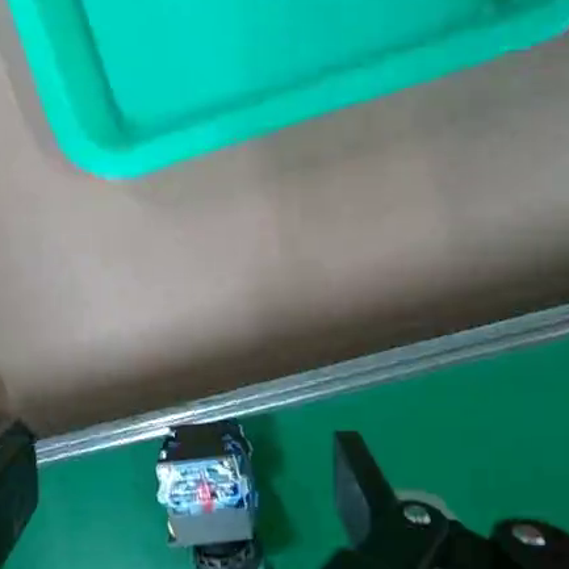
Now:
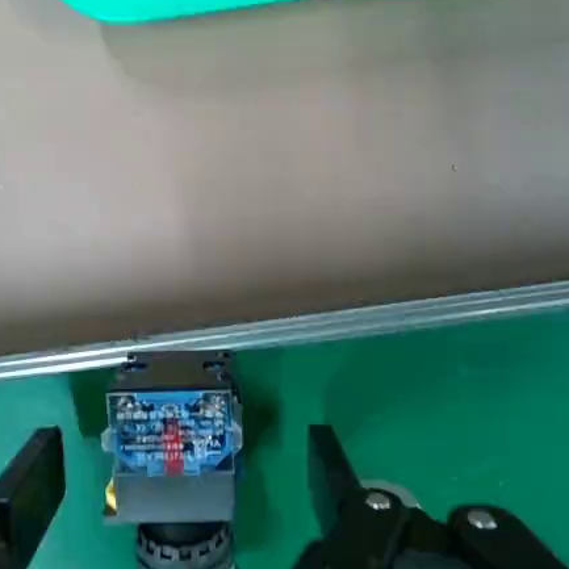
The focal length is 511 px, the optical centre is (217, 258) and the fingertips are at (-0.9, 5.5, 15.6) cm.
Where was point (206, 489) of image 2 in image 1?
[231, 520]
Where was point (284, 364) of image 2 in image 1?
[282, 421]
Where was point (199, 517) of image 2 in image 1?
[229, 538]
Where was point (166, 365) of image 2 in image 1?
[191, 440]
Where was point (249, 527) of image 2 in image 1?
[272, 536]
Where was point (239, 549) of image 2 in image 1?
[267, 553]
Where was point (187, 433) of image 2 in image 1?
[211, 486]
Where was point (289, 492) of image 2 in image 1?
[300, 507]
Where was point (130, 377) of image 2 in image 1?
[169, 452]
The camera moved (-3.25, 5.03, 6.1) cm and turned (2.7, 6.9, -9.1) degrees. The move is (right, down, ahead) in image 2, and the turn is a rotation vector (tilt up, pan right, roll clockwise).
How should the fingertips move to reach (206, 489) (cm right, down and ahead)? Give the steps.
Match in image 1: (231, 520)
Lens distortion: small
Corrected for the turn = (231, 520) rotated by (-2.7, -6.9, 9.1) degrees = (124, 548)
Shift in x = 124 - 206 = -82 px
Pixels from centre = 124 - 217 = -93 px
Depth = (focal length * move right - pixels from centre * move ahead) / shift = (511 * (-3.25) - (-93) * 6.1) / (-82) = (-1660.75 - (-567.3)) / (-82) = -1093.45 / (-82) = 13.3 cm
Right of the camera = (x - centre x) * depth / focal length = (206 - 217) * 13.3 / 511 = -0.3 cm
Down from the camera = (y - centre y) * depth / focal length = (489 - 258) * 13.3 / 511 = 6.0 cm
Offset = (right, down, depth) - fingertips = (-0.3, 6.0, 13.3) - (-0.9, 5.5, 15.6) = (0.6, 0.5, -2.3) cm
Is that point where the fingertips would close? yes
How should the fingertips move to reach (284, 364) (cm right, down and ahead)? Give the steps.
Match in image 1: (282, 421)
Lens distortion: small
Corrected for the turn = (282, 421) rotated by (-2.7, -6.9, 9.1) degrees = (192, 450)
Shift in x = 192 - 284 = -92 px
Pixels from centre = 192 - 217 = -25 px
Depth = (focal length * move right - pixels from centre * move ahead) / shift = (511 * (-3.25) - (-25) * 6.1) / (-92) = (-1660.75 - (-152.5)) / (-92) = -1508.25 / (-92) = 16.4 cm
Right of the camera = (x - centre x) * depth / focal length = (284 - 217) * 16.4 / 511 = 2.2 cm
Down from the camera = (y - centre y) * depth / focal length = (364 - 258) * 16.4 / 511 = 3.4 cm
Offset = (right, down, depth) - fingertips = (2.2, 3.4, 16.4) - (-0.9, 5.5, 15.6) = (3.1, -2.1, 0.8) cm
Is that point where the fingertips would close? no
